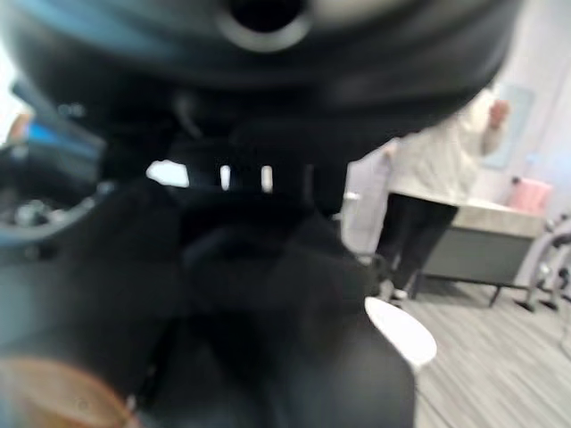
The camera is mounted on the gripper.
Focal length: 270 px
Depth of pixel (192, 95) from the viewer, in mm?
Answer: 56mm
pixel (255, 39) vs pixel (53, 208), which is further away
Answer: pixel (53, 208)
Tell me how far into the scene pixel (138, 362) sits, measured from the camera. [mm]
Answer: 64mm
